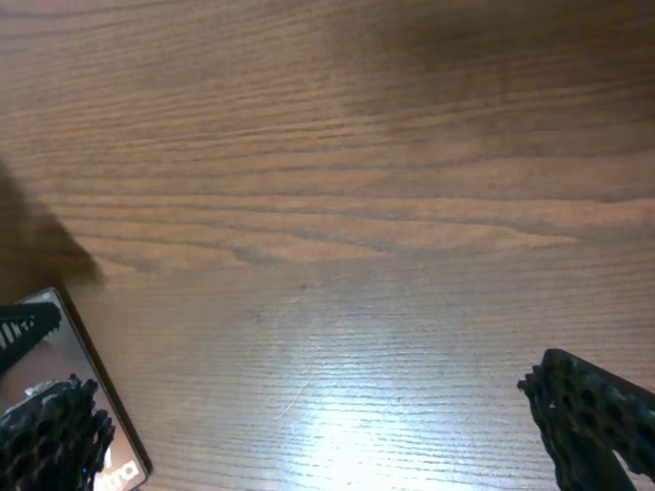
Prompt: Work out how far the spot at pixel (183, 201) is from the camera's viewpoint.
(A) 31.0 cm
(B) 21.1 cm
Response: A

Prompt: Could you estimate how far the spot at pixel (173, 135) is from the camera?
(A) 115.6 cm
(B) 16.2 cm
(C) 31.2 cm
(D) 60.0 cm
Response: C

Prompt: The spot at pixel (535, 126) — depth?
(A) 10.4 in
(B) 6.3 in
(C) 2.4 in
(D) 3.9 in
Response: A

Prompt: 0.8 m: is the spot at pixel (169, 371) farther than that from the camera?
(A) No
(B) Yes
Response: A

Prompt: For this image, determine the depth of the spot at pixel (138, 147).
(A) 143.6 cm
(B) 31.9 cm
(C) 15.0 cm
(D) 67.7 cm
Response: B

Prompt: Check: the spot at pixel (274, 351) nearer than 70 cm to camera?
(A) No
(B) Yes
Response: B

